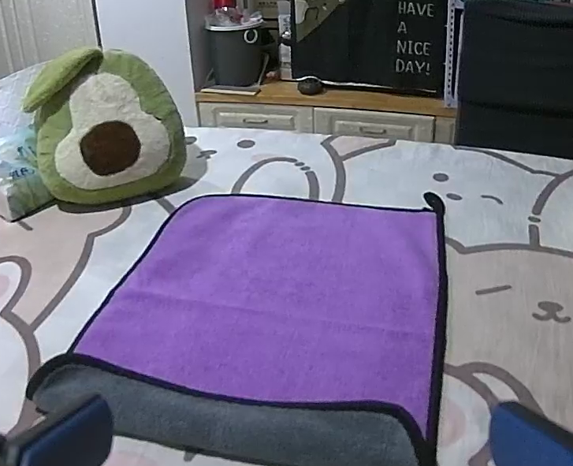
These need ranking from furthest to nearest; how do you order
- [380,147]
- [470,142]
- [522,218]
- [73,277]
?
[470,142]
[380,147]
[522,218]
[73,277]

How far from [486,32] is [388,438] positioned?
1.085m

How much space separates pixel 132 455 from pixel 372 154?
498 millimetres

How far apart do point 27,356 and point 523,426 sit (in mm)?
450

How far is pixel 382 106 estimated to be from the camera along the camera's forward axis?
2.264m

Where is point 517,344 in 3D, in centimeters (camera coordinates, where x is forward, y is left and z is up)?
(44.8, -18.9, -8.9)

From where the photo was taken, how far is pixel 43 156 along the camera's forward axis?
0.637 m

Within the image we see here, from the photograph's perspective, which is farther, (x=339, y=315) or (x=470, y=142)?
(x=470, y=142)

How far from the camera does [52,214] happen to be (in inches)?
26.06

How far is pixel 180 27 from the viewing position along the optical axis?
89.68 inches

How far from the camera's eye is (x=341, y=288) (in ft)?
1.688

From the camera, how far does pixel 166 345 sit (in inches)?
18.25

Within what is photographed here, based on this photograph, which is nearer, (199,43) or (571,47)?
(571,47)

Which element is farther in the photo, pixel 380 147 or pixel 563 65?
pixel 563 65

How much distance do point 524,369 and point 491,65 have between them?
985 millimetres

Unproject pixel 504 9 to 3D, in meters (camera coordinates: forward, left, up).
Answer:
(1.166, -0.474, 0.498)

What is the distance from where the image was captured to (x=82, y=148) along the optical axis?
0.629 m

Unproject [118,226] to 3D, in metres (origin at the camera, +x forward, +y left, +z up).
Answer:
(0.629, 0.185, 0.008)

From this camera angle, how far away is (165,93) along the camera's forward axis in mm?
678

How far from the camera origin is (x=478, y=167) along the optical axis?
2.307 feet

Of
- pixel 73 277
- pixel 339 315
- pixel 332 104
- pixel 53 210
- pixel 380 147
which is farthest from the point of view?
pixel 332 104

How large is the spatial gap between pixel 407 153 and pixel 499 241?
0.212m

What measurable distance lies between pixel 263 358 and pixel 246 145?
39.4 centimetres
